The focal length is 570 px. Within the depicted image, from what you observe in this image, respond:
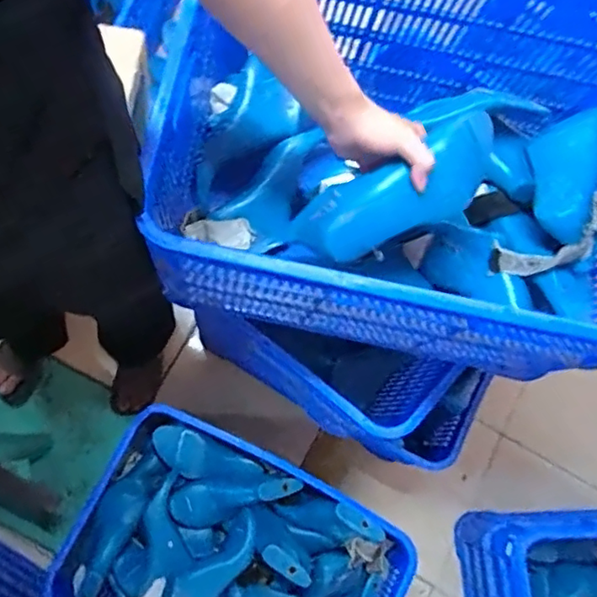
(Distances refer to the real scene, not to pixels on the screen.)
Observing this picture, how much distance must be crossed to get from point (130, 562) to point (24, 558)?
14.32 inches

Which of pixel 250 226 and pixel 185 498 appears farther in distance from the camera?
pixel 185 498

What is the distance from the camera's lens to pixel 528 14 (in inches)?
30.06

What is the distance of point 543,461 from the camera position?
1.544 m

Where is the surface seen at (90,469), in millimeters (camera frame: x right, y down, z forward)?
(-518, 423, 1351)

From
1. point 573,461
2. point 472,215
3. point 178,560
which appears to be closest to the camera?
point 472,215

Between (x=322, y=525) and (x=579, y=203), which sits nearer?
(x=579, y=203)

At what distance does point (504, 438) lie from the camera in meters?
1.559

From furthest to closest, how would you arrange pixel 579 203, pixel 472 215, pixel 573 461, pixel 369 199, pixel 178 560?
pixel 573 461
pixel 178 560
pixel 472 215
pixel 579 203
pixel 369 199

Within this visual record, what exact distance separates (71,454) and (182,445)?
416 mm

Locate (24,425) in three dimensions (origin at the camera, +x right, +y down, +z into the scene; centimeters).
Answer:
(-69.5, 32.2, 136.0)

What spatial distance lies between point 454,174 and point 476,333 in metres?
0.189

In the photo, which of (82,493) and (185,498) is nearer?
(185,498)

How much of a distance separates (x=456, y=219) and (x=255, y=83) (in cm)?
35.9

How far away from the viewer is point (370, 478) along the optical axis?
146.0 centimetres

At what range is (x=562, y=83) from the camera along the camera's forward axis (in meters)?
0.856

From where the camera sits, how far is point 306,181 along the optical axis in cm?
86.2

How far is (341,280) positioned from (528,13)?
469 millimetres

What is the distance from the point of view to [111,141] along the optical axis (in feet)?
1.481

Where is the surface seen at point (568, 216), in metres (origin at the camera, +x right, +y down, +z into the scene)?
(0.332, -0.102, 0.757)

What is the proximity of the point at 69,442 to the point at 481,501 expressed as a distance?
3.468 ft

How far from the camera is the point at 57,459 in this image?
1347 mm

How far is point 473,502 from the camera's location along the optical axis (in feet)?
5.096
